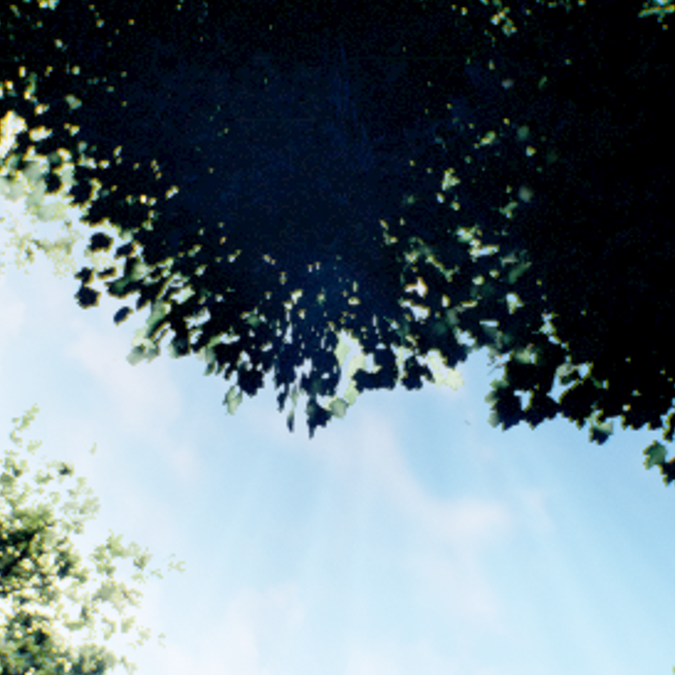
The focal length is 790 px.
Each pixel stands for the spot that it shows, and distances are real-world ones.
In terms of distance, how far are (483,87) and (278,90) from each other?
492cm

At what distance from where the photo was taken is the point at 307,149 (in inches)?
276

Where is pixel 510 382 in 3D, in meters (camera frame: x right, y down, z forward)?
(1.41, 0.39, 6.59)

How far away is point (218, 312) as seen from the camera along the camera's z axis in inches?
272

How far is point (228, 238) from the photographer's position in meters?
6.85

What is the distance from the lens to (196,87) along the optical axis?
6373 mm

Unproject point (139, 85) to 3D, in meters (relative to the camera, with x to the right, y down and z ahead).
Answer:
(-1.52, -1.87, 6.16)

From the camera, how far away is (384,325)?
6.79 metres

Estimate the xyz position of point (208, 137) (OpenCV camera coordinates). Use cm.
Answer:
(-109, -163, 673)

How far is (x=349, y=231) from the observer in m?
6.92

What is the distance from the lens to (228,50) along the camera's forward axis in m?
11.2

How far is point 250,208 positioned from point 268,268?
52 centimetres

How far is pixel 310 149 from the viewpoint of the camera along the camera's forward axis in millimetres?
7053

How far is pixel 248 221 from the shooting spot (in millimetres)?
6971
